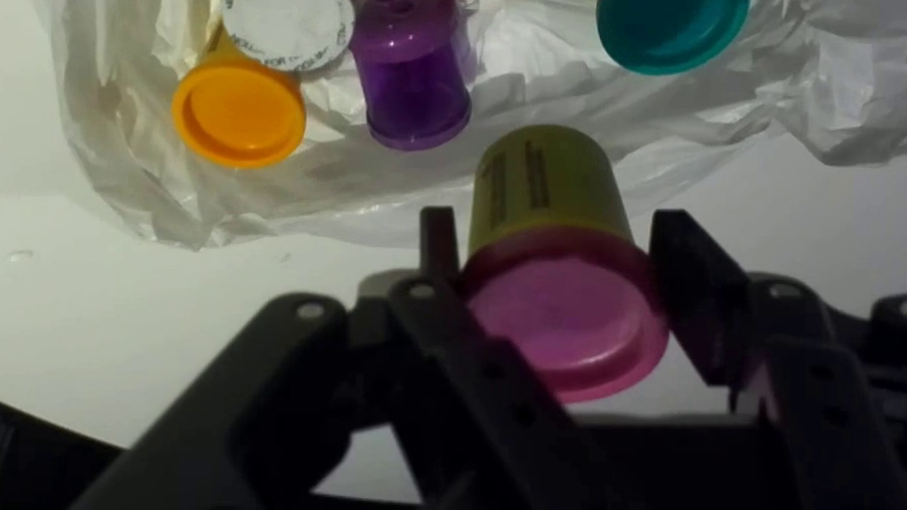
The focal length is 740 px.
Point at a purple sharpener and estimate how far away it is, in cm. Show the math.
Location: (408, 16)
Edges: (357, 68), (456, 56)
Size in pixels = √((456 - 357)² + (68 - 56)²) = 100 px
Actual size ≈ 4.0 cm
Depth = focal length · actual size / size in pixels = 740 · 4.0 / 100 = 29.6 cm
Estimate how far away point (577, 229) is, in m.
0.148
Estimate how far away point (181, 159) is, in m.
0.315
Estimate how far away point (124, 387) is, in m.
0.538
